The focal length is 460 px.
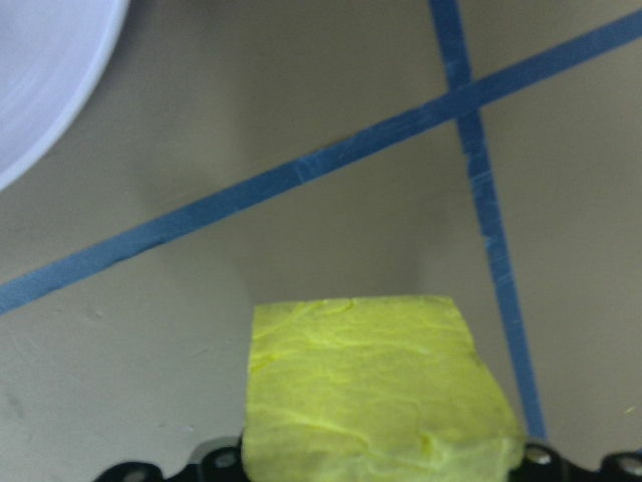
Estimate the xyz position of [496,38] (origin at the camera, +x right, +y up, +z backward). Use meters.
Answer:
(0.060, 0.071, -0.165)

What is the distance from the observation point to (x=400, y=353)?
0.121m

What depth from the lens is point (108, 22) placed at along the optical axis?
0.118m

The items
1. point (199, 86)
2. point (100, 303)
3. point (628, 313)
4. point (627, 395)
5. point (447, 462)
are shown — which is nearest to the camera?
point (447, 462)

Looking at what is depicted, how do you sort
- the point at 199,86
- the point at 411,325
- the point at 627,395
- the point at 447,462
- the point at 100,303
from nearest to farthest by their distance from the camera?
the point at 447,462 < the point at 411,325 < the point at 199,86 < the point at 100,303 < the point at 627,395

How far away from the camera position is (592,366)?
0.237 meters

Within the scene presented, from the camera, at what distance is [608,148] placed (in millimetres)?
191

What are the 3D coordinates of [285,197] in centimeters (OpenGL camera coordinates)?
(-1.5, 1.5, -17.3)

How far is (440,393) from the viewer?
110 millimetres

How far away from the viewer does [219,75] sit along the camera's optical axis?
0.500 feet

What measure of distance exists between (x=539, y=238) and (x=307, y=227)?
0.102 m

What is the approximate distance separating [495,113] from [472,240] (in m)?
0.052

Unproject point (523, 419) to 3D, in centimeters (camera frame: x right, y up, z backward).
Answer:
(10.3, -9.4, -24.2)

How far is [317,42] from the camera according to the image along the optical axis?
0.154 meters

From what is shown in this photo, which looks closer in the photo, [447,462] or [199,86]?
[447,462]

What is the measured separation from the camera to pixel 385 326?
131 millimetres

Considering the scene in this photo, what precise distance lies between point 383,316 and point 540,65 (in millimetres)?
114

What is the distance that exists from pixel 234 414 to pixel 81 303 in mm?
80

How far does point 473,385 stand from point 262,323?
58 mm

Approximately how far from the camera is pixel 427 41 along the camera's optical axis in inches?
6.34

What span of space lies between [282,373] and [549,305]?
0.504 ft

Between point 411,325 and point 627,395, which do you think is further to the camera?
point 627,395

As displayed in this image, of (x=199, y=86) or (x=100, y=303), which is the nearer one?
(x=199, y=86)
